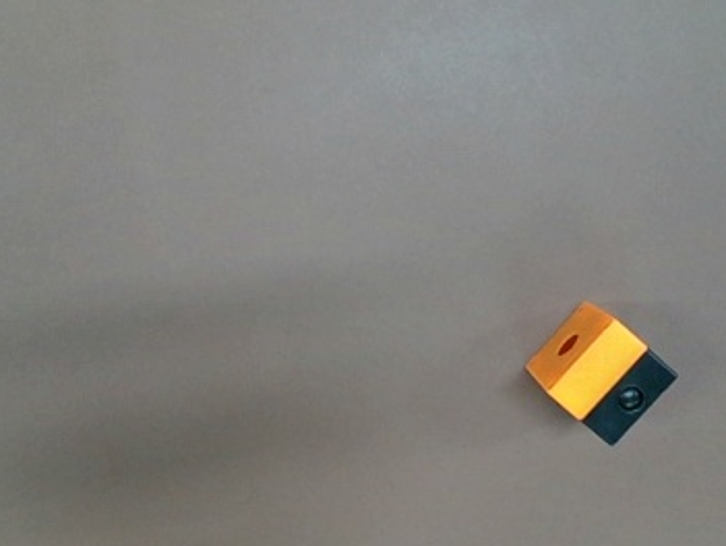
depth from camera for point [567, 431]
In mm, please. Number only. 652
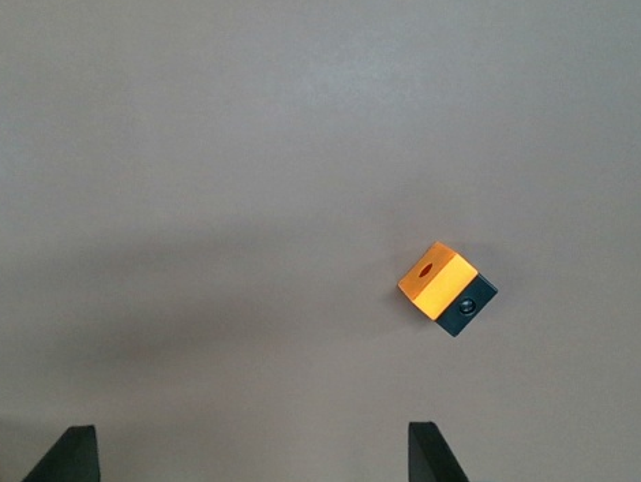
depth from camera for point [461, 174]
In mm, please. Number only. 632
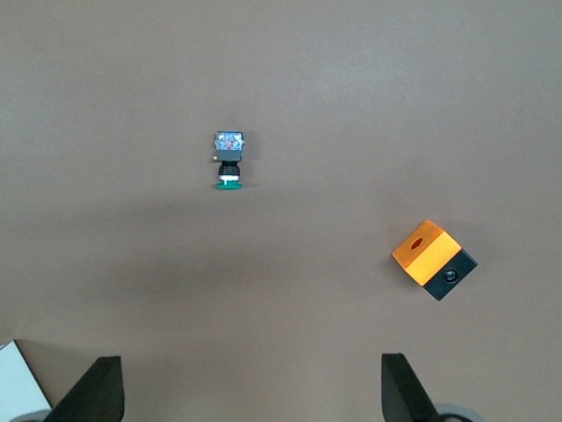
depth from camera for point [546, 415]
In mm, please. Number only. 694
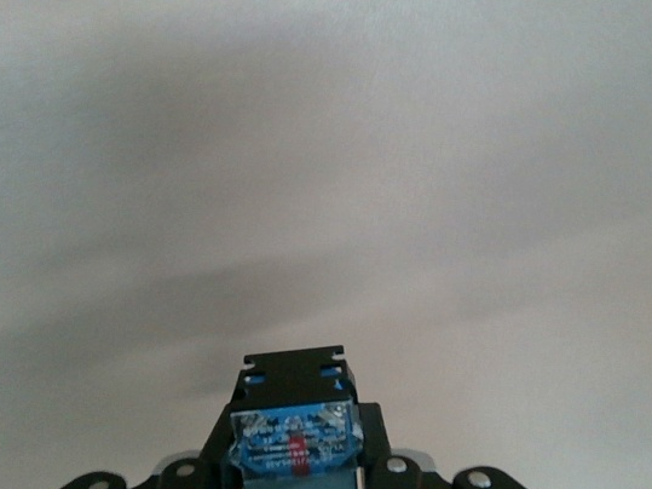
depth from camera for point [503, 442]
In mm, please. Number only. 320
